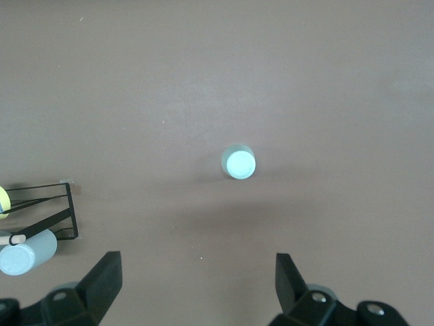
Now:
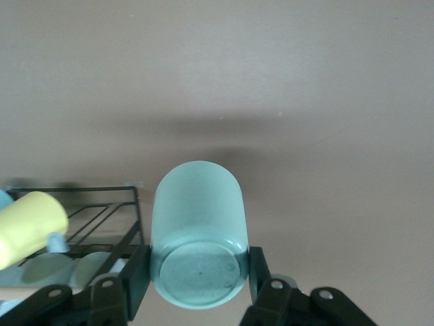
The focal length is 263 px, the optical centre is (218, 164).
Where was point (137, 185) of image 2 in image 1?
[69, 182]
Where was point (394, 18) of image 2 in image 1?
[225, 59]
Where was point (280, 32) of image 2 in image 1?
[156, 72]
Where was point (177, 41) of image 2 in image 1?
[90, 81]
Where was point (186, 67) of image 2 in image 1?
[97, 97]
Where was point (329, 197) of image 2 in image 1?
[206, 180]
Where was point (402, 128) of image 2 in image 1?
[246, 127]
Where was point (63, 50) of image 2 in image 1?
[15, 90]
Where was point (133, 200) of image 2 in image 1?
[65, 193]
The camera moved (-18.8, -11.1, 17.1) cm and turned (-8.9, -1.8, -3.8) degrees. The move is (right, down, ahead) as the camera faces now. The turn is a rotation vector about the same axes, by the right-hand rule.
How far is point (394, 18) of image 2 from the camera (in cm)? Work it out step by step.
Match in image 1: (225, 59)
Lens distortion: small
Without the rotation = (225, 59) rotated by (8.9, 1.8, 3.8) degrees = (243, 9)
Parallax in x = 243 − 394 = -151 px
Pixels from centre = 243 − 218 = 25 px
Depth = (focal length × move right − pixels from centre × move ahead) / parallax = (263 × (-18.8) − 25 × 17.1) / (-151) = (-4944.4 − 427.5) / (-151) = -5371.9 / (-151) = 35.6 cm
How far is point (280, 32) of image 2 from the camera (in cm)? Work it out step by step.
Match in image 1: (156, 72)
Lens distortion: small
Without the rotation = (156, 72) rotated by (8.9, 1.8, 3.8) degrees = (169, 20)
Parallax in x = 169 − 280 = -111 px
Pixels from centre = 169 − 218 = -49 px
Depth = (focal length × move right − pixels from centre × move ahead) / parallax = (263 × (-18.8) − (-49) × 17.1) / (-111) = (-4944.4 − (-837.9)) / (-111) = -4106.5 / (-111) = 37.0 cm
